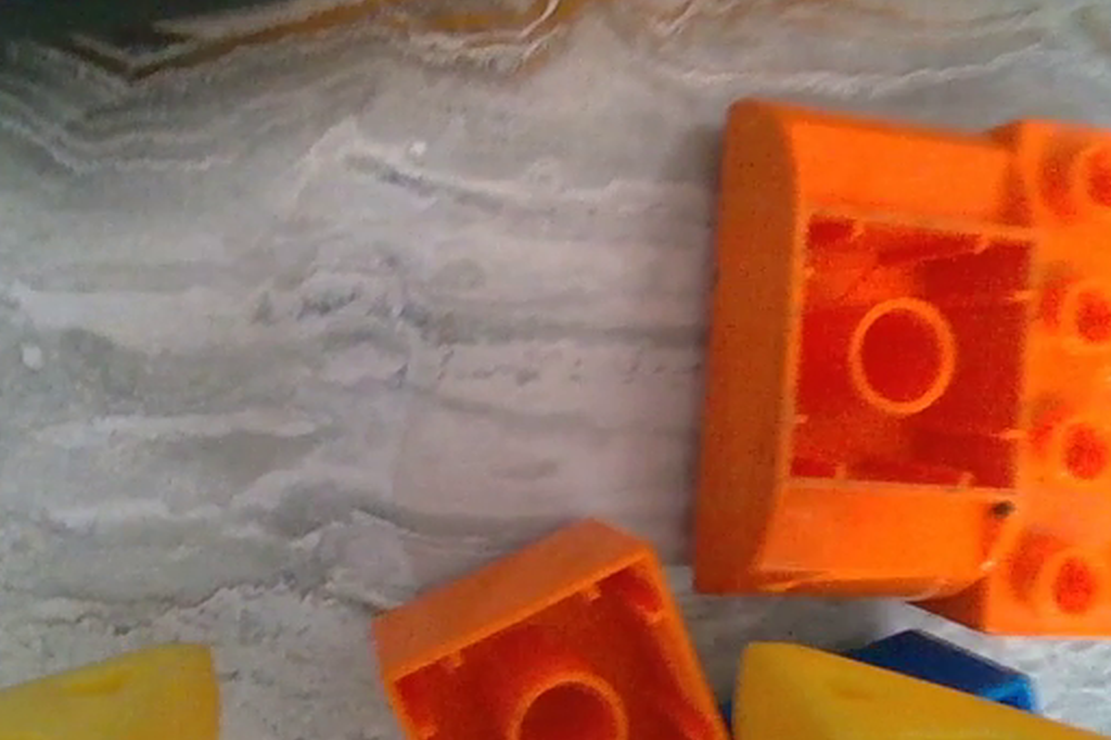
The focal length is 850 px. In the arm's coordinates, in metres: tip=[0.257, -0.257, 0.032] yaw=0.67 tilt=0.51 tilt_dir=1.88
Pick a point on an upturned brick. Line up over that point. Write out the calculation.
Upturned brick: pixel (573, 730)
Going straight down, the gripper lands at: (476, 692)
Gap right in the picture ~ 0.011 m
Gap up in the picture ~ -0.005 m
Picture right, in the arm's axes = (cos(yaw), sin(yaw)) = (cos(0.67), sin(0.67)) = (0.784, 0.621)
Picture up, in the arm's axes = (-sin(yaw), cos(yaw)) = (-0.621, 0.784)
Move = gap right * picture right + gap up * picture up = 0.011 * (0.784, 0.621) + (-0.005) * (-0.621, 0.784) = (0.012, 0.003) m
Goal = tip + move = (0.257, -0.257) + (0.012, 0.003) = (0.269, -0.254) m
Distance to move = sqrt(0.012**2 + 0.003**2) = 0.012 m
Lined up before moving (within 0.02 m)? 0.012 < 0.02, so yes
